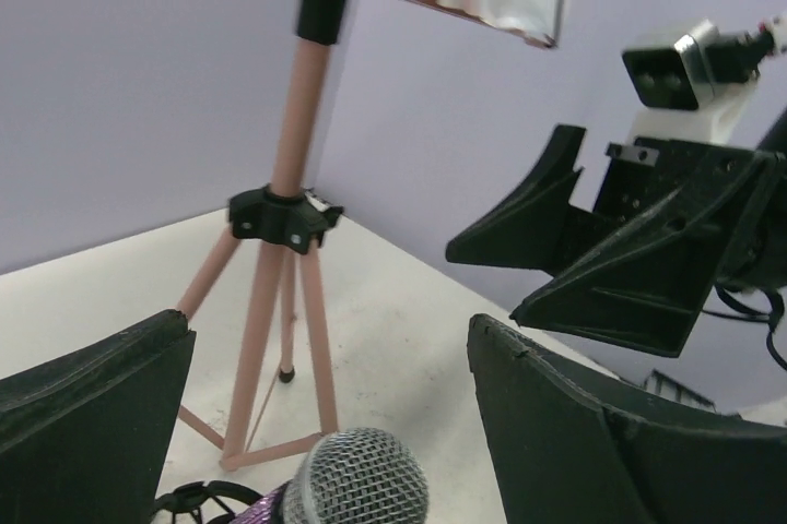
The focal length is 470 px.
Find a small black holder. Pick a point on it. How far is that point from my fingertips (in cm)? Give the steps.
Where the fingertips would meet: at (326, 321), depth: about 14.9 cm
Small black holder: at (282, 221), depth: about 28.8 cm
Forward = object depth - fingertip depth = 28.8 - 14.9 = 13.9 cm
Right of the fingertips: about -3.1 cm
Down from the fingertips: about -4.5 cm
Total distance = sqrt(forward^2 + right^2 + down^2) = sqrt(13.9^2 + (-3.1)^2 + (-4.5)^2) = 14.9 cm
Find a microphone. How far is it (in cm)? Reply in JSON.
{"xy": [356, 485], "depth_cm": 16.9}
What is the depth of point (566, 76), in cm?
71.0
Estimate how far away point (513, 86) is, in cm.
76.0
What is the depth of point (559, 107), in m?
0.729
